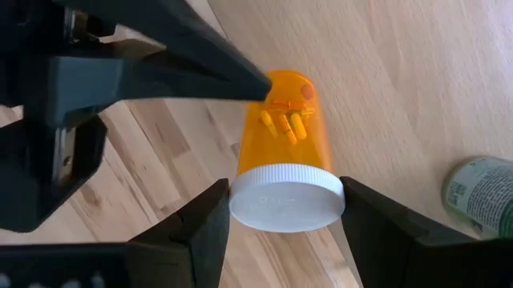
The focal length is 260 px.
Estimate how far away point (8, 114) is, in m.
0.318
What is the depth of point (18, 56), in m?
0.072
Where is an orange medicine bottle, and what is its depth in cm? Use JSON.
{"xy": [284, 136], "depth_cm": 10.7}
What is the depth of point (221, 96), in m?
0.090
